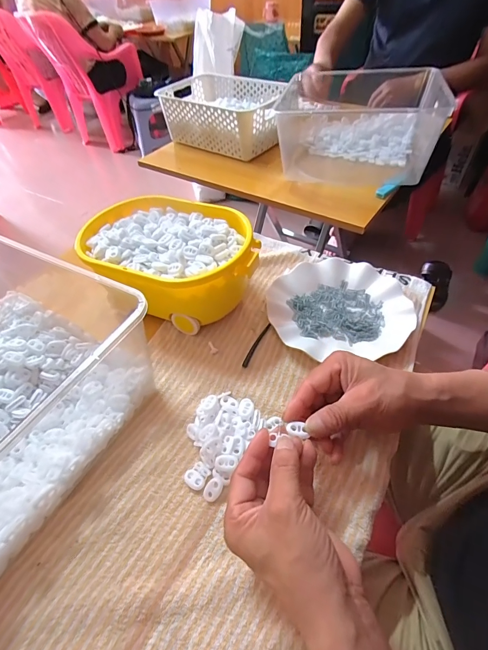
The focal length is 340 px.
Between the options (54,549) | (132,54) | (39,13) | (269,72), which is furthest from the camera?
(132,54)

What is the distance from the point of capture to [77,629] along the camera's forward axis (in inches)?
10.63

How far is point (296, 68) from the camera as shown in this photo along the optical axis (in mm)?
1342

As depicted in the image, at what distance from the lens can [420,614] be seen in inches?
12.49

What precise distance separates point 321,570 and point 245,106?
0.984 m

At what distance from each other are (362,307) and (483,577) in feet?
0.996

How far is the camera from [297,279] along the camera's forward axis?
0.495 meters

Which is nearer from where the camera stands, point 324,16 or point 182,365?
point 182,365

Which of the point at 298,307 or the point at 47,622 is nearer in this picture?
the point at 47,622

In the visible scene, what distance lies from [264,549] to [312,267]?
1.228 ft

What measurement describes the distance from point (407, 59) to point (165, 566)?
163.4 cm

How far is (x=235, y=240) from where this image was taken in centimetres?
44.7

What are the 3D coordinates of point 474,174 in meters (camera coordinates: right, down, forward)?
(1.049, -0.687, 1.538)

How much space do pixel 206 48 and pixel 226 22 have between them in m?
0.104

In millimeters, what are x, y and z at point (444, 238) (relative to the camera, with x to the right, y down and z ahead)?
(834, -360, 1400)

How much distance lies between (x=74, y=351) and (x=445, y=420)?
412 mm

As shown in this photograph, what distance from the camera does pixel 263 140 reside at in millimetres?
797

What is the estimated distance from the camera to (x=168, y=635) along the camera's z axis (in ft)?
0.869

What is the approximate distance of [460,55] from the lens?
1.256m

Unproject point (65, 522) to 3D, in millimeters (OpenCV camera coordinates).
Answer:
(-170, 187, 321)

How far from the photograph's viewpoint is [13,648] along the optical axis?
267 millimetres

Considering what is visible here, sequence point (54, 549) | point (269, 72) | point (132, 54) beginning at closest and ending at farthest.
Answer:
point (54, 549)
point (269, 72)
point (132, 54)

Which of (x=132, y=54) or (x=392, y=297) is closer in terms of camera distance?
(x=392, y=297)
